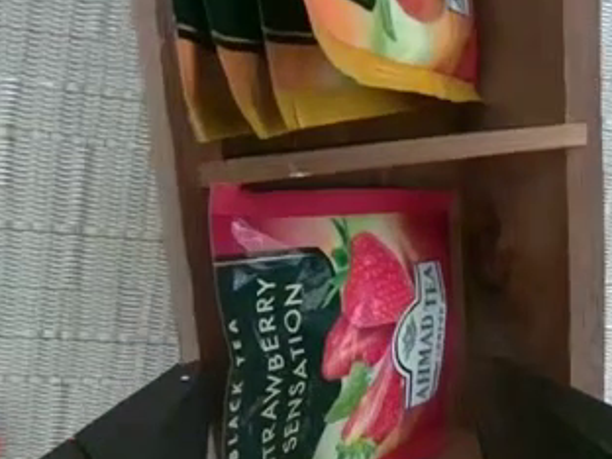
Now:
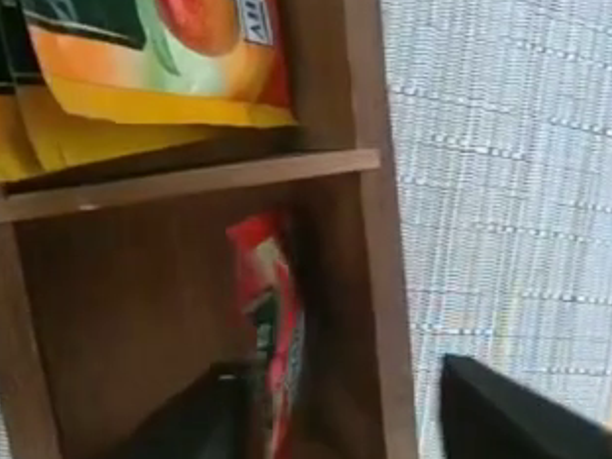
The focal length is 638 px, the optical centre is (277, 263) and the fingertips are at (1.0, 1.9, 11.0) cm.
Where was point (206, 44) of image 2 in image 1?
[419, 9]
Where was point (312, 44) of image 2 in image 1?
[511, 14]
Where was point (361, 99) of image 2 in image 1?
[573, 72]
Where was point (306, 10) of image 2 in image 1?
out of view
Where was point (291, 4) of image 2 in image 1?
out of view
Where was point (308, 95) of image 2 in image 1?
[500, 69]
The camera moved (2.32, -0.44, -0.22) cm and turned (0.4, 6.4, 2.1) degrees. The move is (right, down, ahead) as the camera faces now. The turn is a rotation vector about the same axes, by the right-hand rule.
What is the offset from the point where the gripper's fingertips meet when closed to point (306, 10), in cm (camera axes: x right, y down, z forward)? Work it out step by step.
Match in image 1: out of view, so can't triangulate
Depth ≈ 11.5 cm
Right of the camera = (x − centre x) × depth ÷ focal length = (306 − 277) × 11.5 ÷ 638 = 0.5 cm
Down from the camera = (y − centre y) × depth ÷ focal length = (10 − 263) × 11.5 ÷ 638 = -4.6 cm
Offset = (right, down, depth) − fingertips = (0.5, -4.6, 11.5) − (1.0, 1.9, 11.0) = (-0.5, -6.5, 0.5) cm
Between the fingers? no
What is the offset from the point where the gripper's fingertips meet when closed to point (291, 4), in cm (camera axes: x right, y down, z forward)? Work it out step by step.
Match in image 1: out of view, so can't triangulate
Depth ≈ 11.7 cm
Right of the camera = (x − centre x) × depth ÷ focal length = (291 − 277) × 11.7 ÷ 638 = 0.3 cm
Down from the camera = (y − centre y) × depth ÷ focal length = (4 − 263) × 11.7 ÷ 638 = -4.7 cm
Offset = (right, down, depth) − fingertips = (0.3, -4.7, 11.7) − (1.0, 1.9, 11.0) = (-0.7, -6.6, 0.7) cm
Between the fingers? no
